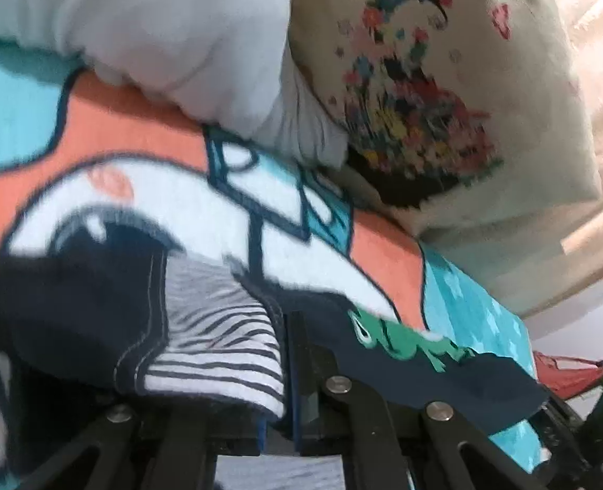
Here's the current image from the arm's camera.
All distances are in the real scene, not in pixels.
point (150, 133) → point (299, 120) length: 0.126m.
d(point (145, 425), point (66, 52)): 0.272m.
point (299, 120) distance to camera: 0.266m.
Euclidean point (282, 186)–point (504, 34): 0.227m.
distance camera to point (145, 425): 0.065m.
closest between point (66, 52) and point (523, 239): Point (66, 52).
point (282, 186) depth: 0.287m.
